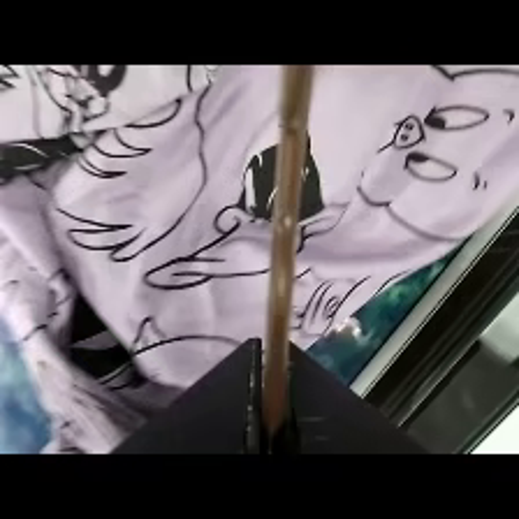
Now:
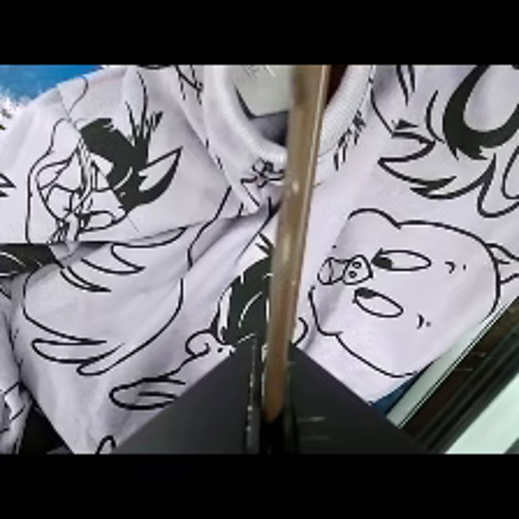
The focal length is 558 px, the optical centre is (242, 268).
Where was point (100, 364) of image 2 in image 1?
[131, 249]
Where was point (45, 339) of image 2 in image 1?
[77, 228]
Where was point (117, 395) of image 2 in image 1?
[151, 277]
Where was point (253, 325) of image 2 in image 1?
hidden
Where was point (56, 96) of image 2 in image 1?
out of view
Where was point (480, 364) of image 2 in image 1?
out of view
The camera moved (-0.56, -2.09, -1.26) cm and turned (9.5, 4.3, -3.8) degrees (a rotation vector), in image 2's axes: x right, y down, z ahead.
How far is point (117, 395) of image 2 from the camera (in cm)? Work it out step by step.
Match in image 1: (151, 277)
Lens distortion: small
Corrected for the turn = (151, 277) rotated by (-9.5, -4.3, 3.8) degrees = (102, 364)
Shift in y = 364 - 395 = -31 px
Pixels from centre = 364 - 268 = 96 px
Depth = (focal length · move down - pixels from centre · move ahead) / shift = (558 · (-2.09) - 96 · (-1.26)) / (-31) = (-1166.22 - (-120.96)) / (-31) = -1045.26 / (-31) = 33.7 cm
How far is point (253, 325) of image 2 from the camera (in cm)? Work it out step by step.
Match in image 1: hidden, so can't triangulate
Estimated depth ≈ 33.5 cm
